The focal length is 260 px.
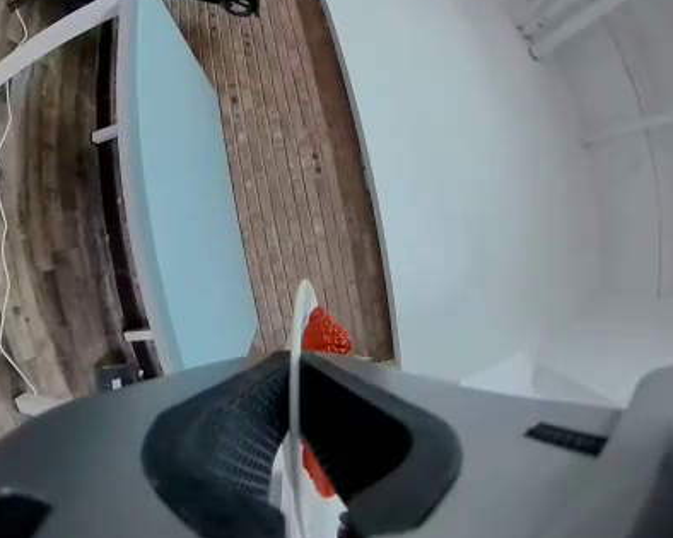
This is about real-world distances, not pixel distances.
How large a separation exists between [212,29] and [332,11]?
0.678 metres

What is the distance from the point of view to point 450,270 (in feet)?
4.123

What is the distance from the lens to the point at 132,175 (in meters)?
0.378

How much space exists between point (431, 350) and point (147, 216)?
1.343m

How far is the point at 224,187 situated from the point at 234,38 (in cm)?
89.5

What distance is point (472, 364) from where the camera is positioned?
1225 mm

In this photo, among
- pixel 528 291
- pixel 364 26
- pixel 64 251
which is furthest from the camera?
pixel 528 291

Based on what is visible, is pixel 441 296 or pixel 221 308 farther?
pixel 441 296

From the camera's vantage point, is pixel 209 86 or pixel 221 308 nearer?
pixel 221 308

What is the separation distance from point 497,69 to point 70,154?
2340 millimetres

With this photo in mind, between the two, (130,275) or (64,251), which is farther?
(130,275)

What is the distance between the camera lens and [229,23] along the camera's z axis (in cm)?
95.9

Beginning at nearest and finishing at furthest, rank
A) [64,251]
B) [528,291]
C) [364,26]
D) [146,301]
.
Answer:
[146,301] → [64,251] → [364,26] → [528,291]

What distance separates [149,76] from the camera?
384 mm

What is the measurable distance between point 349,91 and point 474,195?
2.649 ft

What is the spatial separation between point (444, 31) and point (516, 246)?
4.109 feet

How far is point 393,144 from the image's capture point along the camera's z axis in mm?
1111

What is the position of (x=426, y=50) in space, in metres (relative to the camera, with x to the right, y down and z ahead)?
(0.521, -1.113, 1.058)

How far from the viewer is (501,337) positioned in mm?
1384

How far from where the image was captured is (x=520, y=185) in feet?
4.155

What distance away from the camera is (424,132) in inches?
44.37

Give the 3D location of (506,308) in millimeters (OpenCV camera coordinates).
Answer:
(945, 236, 1361)

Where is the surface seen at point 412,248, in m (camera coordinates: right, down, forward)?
(0.355, -0.091, 1.203)
